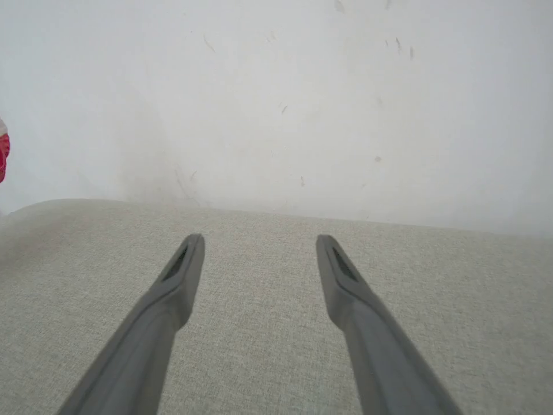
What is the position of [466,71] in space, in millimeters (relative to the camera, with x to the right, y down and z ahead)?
(250, -179, 377)

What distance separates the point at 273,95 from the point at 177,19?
190mm

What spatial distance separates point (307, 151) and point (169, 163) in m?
0.288

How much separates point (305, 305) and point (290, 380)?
2.60 inches

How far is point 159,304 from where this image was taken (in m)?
0.074

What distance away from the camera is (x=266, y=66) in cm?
43.4

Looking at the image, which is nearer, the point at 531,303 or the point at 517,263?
the point at 531,303

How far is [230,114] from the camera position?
0.489 metres

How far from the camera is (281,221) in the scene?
15.27 inches

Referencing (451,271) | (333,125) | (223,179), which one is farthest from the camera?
(223,179)

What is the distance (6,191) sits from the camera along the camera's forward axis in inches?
30.82

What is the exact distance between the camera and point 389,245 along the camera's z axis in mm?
323

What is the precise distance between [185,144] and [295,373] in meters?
0.463

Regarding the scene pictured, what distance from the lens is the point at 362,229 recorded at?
361mm

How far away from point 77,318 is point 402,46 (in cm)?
48.2

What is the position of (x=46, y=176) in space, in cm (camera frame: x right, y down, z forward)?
(-59.7, -8.2, 69.8)

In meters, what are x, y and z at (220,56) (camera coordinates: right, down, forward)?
(-0.088, -0.239, 0.443)

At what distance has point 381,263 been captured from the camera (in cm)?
29.4

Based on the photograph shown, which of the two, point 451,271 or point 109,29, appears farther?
point 109,29

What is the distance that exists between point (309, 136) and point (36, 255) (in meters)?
0.417

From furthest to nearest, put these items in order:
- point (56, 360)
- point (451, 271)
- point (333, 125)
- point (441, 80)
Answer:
point (333, 125), point (441, 80), point (451, 271), point (56, 360)

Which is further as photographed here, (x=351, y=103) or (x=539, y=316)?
(x=351, y=103)

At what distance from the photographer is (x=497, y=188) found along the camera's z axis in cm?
44.4
